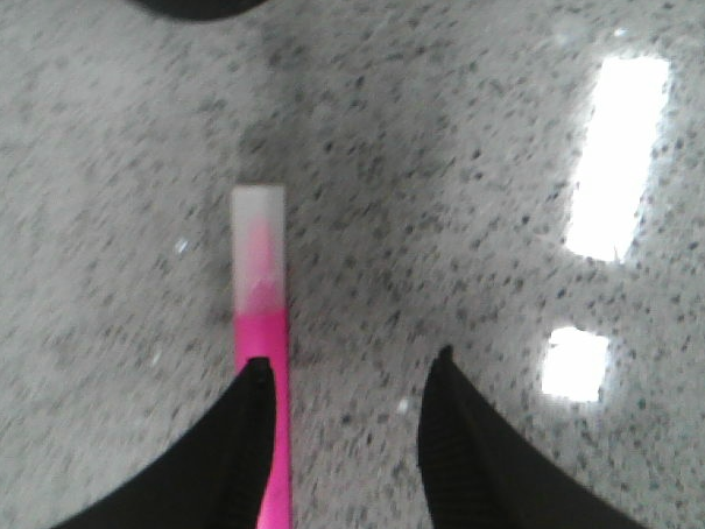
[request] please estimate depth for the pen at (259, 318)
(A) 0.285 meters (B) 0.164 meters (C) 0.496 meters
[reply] (B)
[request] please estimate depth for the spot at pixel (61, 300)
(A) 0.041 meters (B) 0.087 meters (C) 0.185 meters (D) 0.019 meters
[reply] (C)
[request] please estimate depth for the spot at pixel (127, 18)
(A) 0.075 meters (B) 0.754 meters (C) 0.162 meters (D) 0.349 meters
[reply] (C)
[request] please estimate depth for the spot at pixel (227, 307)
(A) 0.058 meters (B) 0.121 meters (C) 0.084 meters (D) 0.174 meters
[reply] (D)
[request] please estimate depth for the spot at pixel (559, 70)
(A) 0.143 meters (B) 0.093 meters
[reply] (A)
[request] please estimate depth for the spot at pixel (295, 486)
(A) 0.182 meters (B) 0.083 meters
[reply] (A)
